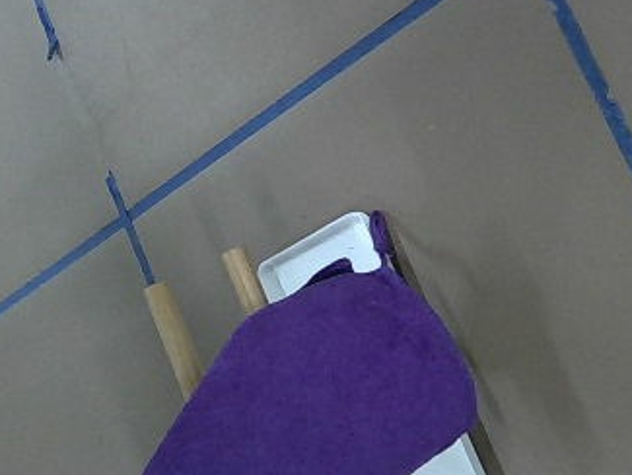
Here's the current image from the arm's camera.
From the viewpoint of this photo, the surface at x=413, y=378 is 45.2 cm away.
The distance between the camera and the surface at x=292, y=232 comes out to 63.4 cm.
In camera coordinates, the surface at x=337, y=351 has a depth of 45.4 cm.
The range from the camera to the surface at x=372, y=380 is 44.8 cm.
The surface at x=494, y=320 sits 54.4 cm from the camera.
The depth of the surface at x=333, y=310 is 46.9 cm.
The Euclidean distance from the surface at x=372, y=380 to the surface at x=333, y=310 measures 4.3 cm.
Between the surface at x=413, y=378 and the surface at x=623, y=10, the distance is 21.9 cm.
